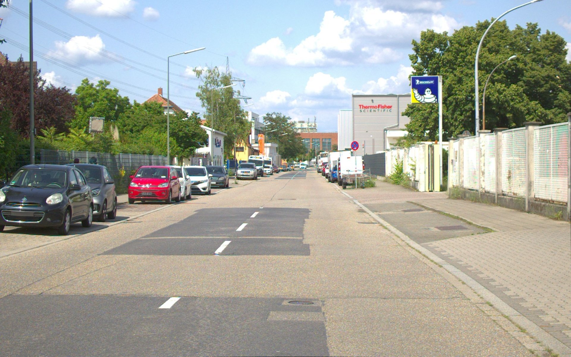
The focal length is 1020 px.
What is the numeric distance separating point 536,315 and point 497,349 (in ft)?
5.94

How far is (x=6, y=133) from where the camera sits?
1211 inches

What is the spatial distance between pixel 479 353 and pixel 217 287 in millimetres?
4706

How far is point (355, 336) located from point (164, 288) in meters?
3.74

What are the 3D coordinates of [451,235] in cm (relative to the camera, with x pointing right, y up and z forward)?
(344, -124, 2094)

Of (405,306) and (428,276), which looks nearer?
(405,306)

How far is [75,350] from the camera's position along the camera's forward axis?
8226mm

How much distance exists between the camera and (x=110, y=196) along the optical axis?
1076 inches

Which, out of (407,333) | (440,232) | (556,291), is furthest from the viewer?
(440,232)

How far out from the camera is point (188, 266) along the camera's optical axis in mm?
14540

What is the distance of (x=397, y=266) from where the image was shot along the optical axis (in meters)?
14.8

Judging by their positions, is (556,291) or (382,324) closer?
(382,324)

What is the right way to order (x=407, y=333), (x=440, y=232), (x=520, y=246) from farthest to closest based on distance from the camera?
(x=440, y=232) > (x=520, y=246) > (x=407, y=333)

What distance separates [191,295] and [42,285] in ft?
6.64

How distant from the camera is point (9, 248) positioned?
18088mm

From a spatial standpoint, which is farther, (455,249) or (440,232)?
(440,232)

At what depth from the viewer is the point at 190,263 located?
49.4 ft

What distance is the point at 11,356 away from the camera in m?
7.97

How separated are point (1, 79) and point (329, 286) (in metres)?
46.8

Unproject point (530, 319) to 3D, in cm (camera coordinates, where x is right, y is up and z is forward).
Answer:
(239, -139, 985)

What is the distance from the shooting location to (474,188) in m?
38.5

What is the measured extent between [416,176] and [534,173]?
97.3 ft

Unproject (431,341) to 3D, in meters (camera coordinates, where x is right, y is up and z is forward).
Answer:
(1.27, -1.41, 8.73)
